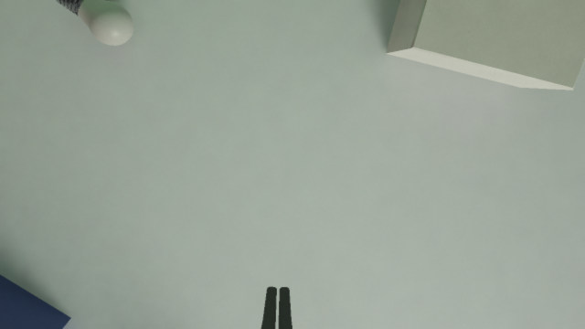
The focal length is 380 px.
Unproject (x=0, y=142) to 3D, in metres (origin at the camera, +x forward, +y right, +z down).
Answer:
(0.203, -0.158, -0.012)

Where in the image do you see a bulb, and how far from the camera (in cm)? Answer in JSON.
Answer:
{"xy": [103, 19], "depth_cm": 17.2}

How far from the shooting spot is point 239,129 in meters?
0.207

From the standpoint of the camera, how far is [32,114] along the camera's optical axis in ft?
0.657

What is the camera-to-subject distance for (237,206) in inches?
8.53

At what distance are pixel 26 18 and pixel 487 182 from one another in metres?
0.264

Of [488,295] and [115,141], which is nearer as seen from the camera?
[115,141]

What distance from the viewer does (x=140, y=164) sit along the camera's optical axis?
0.209m

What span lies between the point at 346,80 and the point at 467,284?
14.8 cm

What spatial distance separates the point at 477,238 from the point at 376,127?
9.5cm

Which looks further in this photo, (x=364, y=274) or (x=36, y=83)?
(x=364, y=274)

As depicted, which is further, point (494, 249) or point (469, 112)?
point (494, 249)

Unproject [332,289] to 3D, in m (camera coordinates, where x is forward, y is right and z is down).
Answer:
(0.232, 0.025, 0.077)

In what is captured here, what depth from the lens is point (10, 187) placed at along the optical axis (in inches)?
8.22

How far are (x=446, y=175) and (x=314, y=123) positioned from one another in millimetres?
83

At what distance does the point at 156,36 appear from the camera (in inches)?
7.62

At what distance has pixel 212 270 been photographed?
22.6 centimetres

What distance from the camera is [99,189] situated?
0.211 metres
